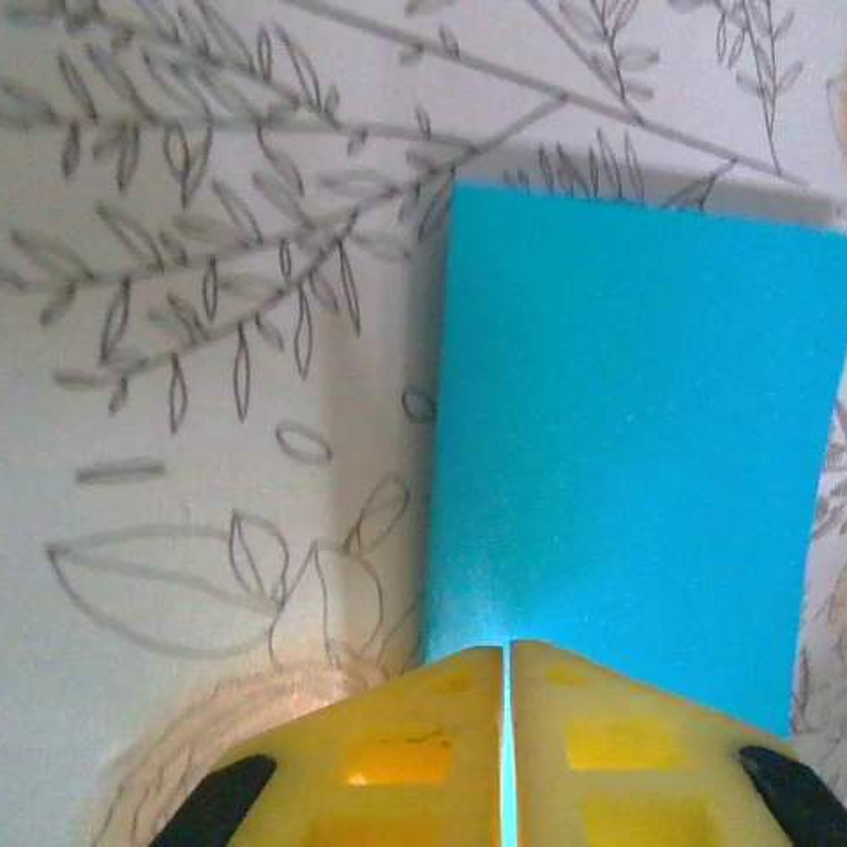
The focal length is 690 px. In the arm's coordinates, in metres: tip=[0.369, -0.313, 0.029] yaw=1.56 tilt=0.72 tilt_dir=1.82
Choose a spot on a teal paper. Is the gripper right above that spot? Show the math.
Teal paper: at (643, 360)
Going straight down, the gripper lands at: (458, 640)
Offset right in the image ≈ 0.024 m
Offset up in the image ≈ 0.040 m
Image right, in the arm's axes = (cos(yaw), sin(yaw)) = (cos(1.56), sin(1.56)) = (0.011, 1.000)
Image up, in the arm's axes = (-sin(yaw), cos(yaw)) = (-1.000, 0.011)
Move = offset right × image right + offset up × image up = 0.024 × (0.011, 1.000) + 0.040 × (-1.000, 0.011) = (-0.040, 0.024) m
Goal = tip + move = (0.369, -0.313) + (-0.040, 0.024) = (0.329, -0.289) m
Distance to move = √((-0.040)² + 0.024²) = 0.047 m
Lined up (within 0.02 m)? 0.047 ≥ 0.02, so no
